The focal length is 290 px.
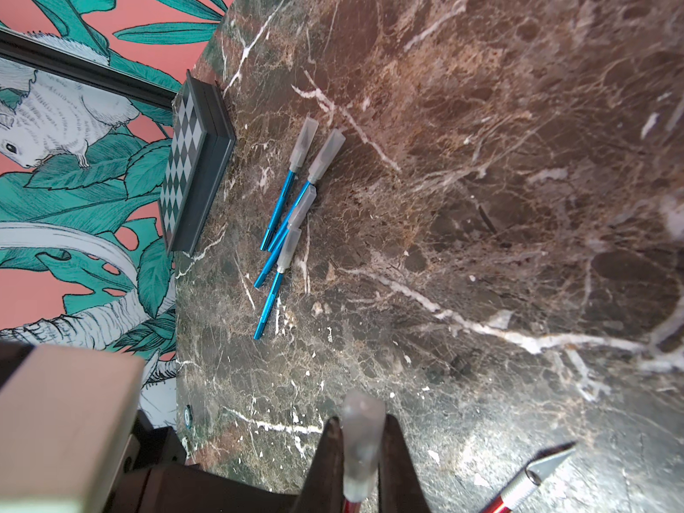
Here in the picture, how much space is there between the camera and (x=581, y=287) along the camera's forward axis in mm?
121

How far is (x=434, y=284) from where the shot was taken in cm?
17.4

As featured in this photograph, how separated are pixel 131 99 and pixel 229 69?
372 millimetres

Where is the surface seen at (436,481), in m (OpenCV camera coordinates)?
(0.058, 0.128, 0.171)

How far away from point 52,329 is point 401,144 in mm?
697

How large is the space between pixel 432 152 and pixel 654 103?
9.6 cm

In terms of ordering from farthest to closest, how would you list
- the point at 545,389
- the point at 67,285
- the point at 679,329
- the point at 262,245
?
1. the point at 67,285
2. the point at 262,245
3. the point at 545,389
4. the point at 679,329

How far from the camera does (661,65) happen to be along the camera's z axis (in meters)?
0.10

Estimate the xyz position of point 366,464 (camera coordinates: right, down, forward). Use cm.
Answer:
(0.7, 5.6, 8.3)

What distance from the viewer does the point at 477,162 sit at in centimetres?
15.6

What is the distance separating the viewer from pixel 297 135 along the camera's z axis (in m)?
0.29

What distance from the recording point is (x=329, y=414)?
248 millimetres

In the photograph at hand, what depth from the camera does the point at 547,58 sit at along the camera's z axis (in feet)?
0.43

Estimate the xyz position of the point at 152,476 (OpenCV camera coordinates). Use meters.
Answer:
(-0.070, 0.077, 0.111)

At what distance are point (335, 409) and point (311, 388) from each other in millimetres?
35

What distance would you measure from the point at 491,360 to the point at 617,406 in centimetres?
5.0

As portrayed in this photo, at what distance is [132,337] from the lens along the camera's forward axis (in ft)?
2.06

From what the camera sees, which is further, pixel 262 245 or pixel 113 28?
pixel 113 28

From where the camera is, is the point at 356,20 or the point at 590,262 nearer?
the point at 590,262

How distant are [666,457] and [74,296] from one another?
2.572ft

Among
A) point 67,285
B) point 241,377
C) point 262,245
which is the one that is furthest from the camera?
point 67,285

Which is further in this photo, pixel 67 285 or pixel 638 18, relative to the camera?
pixel 67 285

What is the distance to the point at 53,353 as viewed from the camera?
2.50 inches
